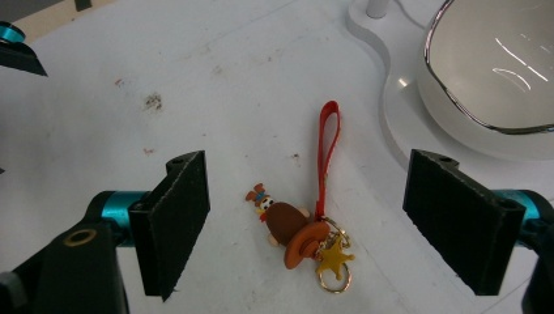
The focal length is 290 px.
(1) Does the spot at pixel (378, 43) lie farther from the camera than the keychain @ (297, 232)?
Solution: Yes.
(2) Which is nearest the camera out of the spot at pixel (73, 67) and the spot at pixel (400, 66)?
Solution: The spot at pixel (400, 66).
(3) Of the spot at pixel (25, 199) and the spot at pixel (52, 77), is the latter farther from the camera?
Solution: Yes.
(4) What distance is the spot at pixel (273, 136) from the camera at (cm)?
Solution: About 25.8 cm.
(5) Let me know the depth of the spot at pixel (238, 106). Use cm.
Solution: About 27.6 cm.
